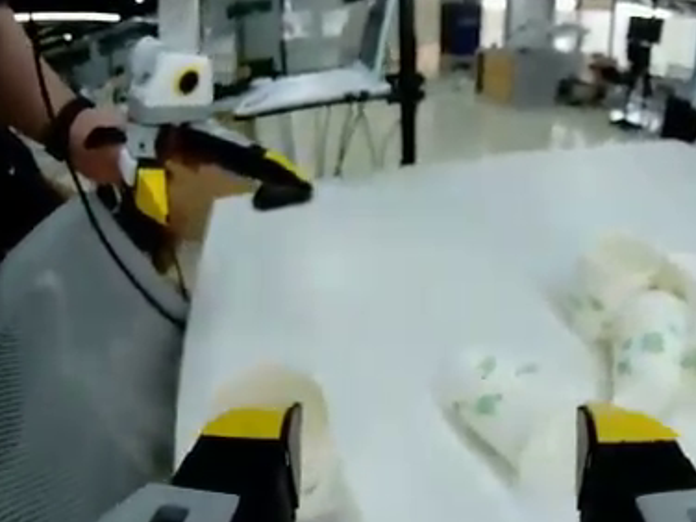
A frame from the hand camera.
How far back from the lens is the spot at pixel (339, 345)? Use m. about 0.34 m
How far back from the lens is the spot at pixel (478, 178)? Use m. about 0.63 m
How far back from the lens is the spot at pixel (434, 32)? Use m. about 4.81 m
